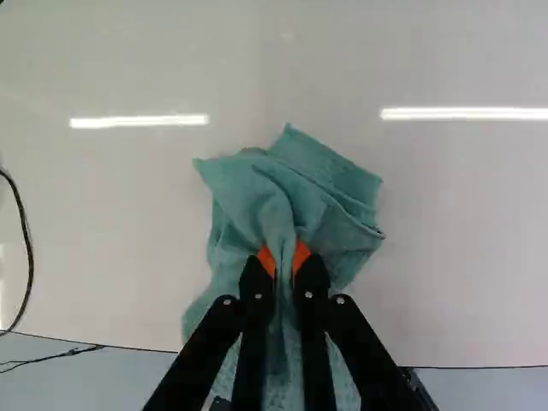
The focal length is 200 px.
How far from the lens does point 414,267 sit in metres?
0.201

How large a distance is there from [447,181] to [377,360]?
18.5 centimetres

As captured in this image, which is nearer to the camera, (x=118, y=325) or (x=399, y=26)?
(x=399, y=26)

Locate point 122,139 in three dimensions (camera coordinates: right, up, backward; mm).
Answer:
(-184, 85, -231)

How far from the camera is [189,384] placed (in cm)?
8.5

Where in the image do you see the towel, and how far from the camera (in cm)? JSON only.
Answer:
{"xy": [321, 183], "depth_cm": 17.9}

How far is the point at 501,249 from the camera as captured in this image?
0.626ft

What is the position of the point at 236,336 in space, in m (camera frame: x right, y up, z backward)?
(-0.025, -0.068, -0.113)

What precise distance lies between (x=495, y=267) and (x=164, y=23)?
42.9 centimetres

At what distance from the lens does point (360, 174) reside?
0.618 feet

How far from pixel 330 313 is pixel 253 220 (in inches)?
3.55

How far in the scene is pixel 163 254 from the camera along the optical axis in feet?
0.752

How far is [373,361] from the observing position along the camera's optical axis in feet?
0.299

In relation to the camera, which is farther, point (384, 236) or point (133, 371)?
point (133, 371)

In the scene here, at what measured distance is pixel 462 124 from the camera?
0.193 metres

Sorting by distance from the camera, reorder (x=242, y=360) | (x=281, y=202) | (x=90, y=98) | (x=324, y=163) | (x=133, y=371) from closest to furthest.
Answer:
(x=242, y=360)
(x=281, y=202)
(x=324, y=163)
(x=90, y=98)
(x=133, y=371)

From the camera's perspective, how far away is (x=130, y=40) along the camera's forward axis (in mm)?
227

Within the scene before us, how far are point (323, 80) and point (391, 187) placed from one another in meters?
0.127
